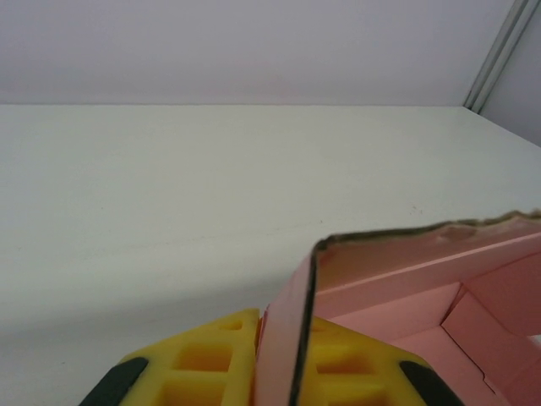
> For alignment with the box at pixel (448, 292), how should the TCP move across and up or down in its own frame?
It's 10.6 centimeters right and 6.4 centimeters down.
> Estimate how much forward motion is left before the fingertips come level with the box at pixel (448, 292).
8.8 centimeters ahead.
